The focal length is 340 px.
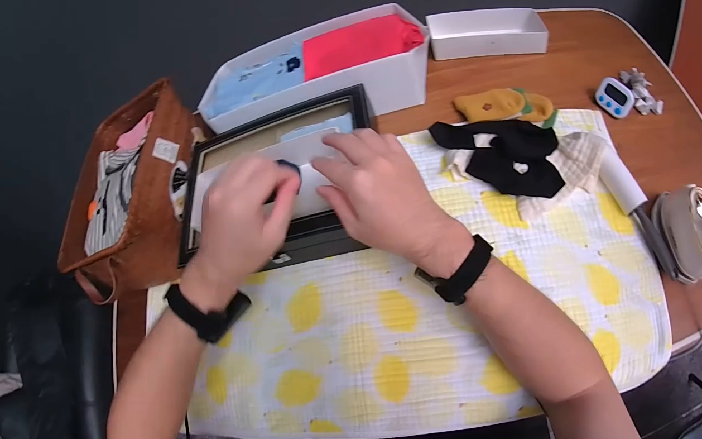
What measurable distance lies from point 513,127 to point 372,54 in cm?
25.3

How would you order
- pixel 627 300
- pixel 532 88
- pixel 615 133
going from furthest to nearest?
1. pixel 532 88
2. pixel 615 133
3. pixel 627 300

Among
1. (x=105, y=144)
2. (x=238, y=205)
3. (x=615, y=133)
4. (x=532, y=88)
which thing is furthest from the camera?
(x=105, y=144)

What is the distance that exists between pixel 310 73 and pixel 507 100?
1.101ft

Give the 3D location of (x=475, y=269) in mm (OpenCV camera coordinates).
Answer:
(113, 44, 297)

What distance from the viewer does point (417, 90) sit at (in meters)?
0.56

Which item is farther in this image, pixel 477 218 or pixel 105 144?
pixel 105 144

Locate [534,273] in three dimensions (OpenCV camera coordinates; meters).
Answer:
(0.238, 0.066, 0.398)

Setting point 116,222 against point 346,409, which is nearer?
point 346,409

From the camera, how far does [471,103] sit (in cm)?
52.2

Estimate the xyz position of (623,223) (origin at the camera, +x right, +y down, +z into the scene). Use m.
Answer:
(0.387, -0.004, 0.378)

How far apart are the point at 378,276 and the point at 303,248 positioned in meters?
0.11

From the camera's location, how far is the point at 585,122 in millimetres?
466

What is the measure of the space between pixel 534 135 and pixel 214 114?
0.56 metres

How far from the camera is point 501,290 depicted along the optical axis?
28.5 centimetres

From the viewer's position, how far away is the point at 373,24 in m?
0.56

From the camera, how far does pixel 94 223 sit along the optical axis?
56.7cm

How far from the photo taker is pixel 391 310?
1.441 ft

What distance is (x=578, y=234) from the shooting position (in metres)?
0.40

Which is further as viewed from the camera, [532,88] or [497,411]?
[532,88]

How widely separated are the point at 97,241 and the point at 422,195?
24.60 inches

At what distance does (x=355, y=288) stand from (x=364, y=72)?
337 mm

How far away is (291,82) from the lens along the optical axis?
1.934 ft
